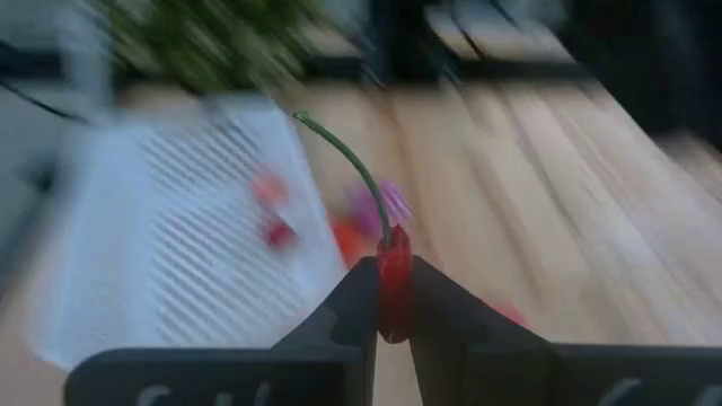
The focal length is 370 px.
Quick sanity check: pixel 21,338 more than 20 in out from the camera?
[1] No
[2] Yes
[1] No
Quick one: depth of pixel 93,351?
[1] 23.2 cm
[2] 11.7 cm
[1] 23.2 cm
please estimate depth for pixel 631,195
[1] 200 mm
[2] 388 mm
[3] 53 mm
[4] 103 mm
[2] 388 mm
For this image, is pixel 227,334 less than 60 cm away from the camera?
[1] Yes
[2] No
[1] Yes
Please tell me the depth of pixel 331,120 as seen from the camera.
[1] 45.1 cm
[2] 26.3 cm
[1] 45.1 cm
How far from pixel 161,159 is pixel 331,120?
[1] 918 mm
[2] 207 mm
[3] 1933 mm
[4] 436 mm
[2] 207 mm
